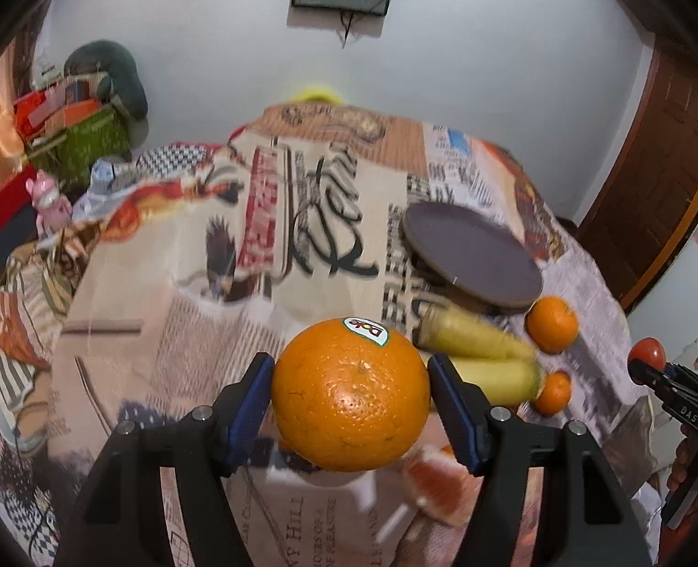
How much farther into the scene does the spot at pixel (448,125) lie than the counter at (178,319)? Give it in m.
1.027 meters.
What depth would a depth sensor at the camera report for the spot at pixel (113,305)? Give it in m.
0.192 meters.
the depth at the spot at pixel (369,262)? Give it in m.
0.282 meters.
If I'm looking through this camera, how far away is the spot at pixel (386,363)? Give it in m.
0.099 meters.
what depth is the spot at pixel (460,248) at
Give it in m.
0.327 meters.
i need the depth for the spot at pixel (572,291)
Give it in m.
0.320 meters.
